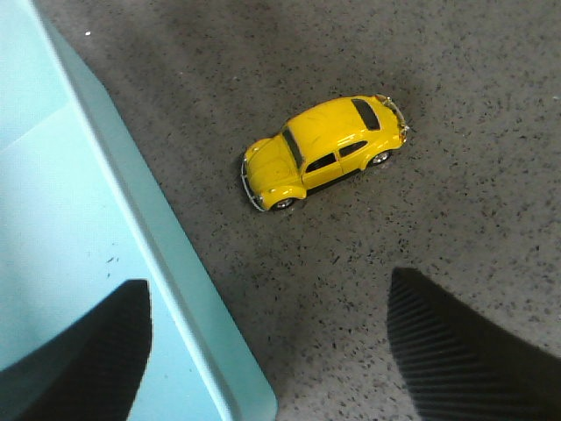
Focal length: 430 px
Tell me if the yellow beetle near column 345, row 135 is wider than 0.03 metres. (Y/N)
Y

What is the longest dimension of the yellow beetle near column 345, row 135 in m?
0.115 metres

